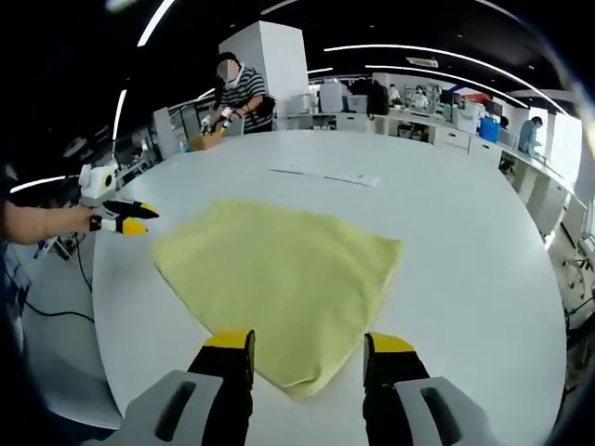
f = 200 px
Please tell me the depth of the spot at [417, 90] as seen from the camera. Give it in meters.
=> The camera is 3.485m from the spot at [417, 90].
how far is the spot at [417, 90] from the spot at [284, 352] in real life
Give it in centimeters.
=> I'd say 612.7cm.
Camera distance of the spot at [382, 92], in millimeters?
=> About 1660mm from the camera.
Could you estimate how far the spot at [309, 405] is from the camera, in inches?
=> Roughly 4.4in from the viewpoint.
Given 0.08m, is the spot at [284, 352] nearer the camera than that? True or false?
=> False.
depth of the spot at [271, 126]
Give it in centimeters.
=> 141.8cm from the camera.
